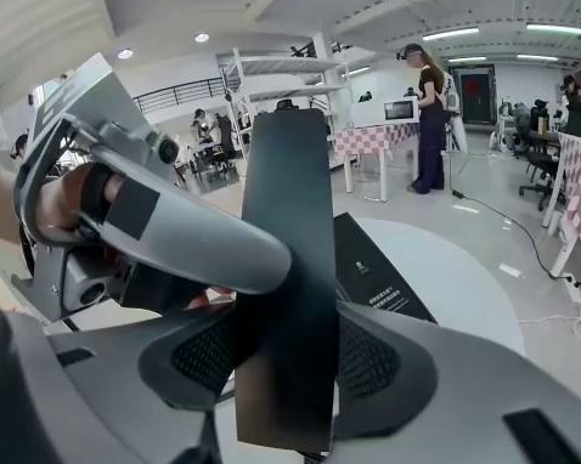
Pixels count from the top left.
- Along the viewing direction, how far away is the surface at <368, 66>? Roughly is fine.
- ~3.7 m
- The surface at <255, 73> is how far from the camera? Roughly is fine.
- ~2.1 m
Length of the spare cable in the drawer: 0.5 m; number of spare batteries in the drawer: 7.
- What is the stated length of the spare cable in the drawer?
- The stated length of the spare cable is 0.5 m.
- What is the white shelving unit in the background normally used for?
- It is normally used for storing items.
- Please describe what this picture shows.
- A grey gripper holds a flat, dark rectangular object above a round white table in a bright workspace, with several people and tables in the background.
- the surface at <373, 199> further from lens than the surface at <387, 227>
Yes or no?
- Yes
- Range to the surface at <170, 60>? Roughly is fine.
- ~4.4 m
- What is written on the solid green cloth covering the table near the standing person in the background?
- The cloth is pink and white checked, not solid green.
